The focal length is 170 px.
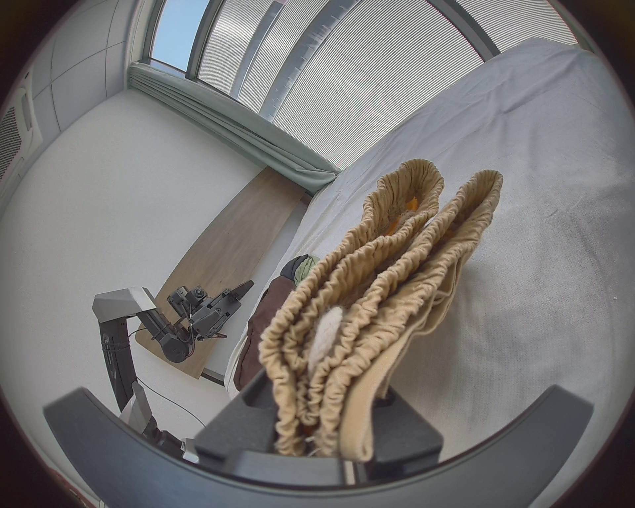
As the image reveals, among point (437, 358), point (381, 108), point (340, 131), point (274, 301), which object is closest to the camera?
point (437, 358)

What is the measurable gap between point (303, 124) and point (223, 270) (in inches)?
43.41

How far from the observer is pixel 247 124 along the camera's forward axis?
1.006m

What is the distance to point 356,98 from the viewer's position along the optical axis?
0.812 meters

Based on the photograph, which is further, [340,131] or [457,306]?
[340,131]

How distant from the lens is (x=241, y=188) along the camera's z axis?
114.1 centimetres

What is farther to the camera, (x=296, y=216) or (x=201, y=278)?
(x=296, y=216)

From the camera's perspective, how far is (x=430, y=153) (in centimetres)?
36.2

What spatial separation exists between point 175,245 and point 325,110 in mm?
1249

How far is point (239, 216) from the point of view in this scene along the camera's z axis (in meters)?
1.052

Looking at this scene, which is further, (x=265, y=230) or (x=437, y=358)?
(x=265, y=230)

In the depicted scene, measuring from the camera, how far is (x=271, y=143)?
1105mm

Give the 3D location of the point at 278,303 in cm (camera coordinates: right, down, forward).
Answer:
(-11.5, 15.1, 51.1)

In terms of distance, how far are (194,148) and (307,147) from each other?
35.24 inches

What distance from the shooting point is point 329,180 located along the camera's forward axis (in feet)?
3.928

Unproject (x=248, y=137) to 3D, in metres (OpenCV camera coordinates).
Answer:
(-0.497, -0.861, 1.062)

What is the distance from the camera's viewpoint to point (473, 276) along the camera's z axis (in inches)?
6.20

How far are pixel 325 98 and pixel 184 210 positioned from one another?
1.141 metres

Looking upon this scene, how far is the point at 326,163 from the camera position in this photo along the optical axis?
3.850 ft

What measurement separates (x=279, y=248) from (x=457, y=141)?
104.1 centimetres

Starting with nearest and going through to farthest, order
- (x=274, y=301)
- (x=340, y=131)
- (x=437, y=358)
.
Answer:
(x=437, y=358) < (x=274, y=301) < (x=340, y=131)

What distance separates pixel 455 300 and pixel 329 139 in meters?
1.255

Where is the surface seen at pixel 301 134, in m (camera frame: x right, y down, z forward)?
(-0.109, -0.879, 1.089)
